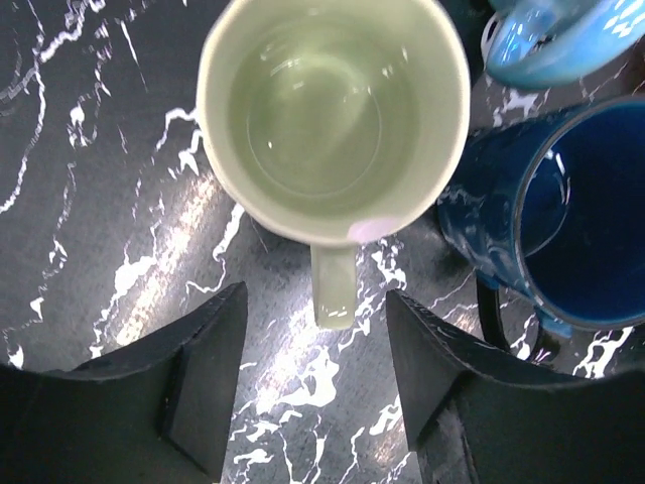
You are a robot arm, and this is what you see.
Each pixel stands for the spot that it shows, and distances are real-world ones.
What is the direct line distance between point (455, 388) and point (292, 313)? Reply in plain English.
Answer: The distance is about 15.8 centimeters.
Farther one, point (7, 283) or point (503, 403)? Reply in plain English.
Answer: Point (7, 283) lies farther out.
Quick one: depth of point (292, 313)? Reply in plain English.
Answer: Around 22.7 centimeters.
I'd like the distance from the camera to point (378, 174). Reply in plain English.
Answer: About 19.7 centimeters.
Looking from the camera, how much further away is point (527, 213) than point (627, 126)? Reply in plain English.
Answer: Point (527, 213) is farther by 7.2 centimeters.
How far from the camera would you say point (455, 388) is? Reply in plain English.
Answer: It's about 7.6 centimeters away.
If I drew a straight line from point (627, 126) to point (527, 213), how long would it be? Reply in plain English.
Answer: Close to 7.7 centimeters.
